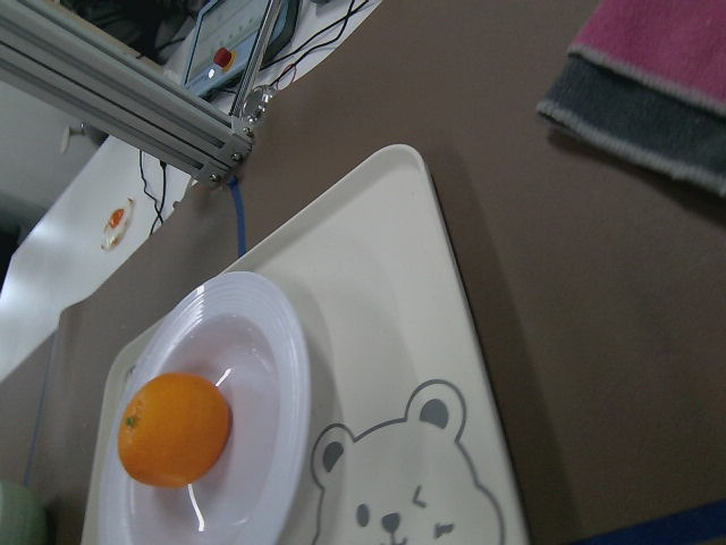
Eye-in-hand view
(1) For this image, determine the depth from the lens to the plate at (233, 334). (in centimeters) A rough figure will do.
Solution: approx. 39 centimeters
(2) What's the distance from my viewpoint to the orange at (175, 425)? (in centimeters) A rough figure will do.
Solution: approx. 34 centimeters
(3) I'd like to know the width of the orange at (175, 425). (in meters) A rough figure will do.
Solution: approx. 0.07 meters
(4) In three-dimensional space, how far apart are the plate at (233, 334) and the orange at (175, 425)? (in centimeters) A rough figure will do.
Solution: approx. 8 centimeters
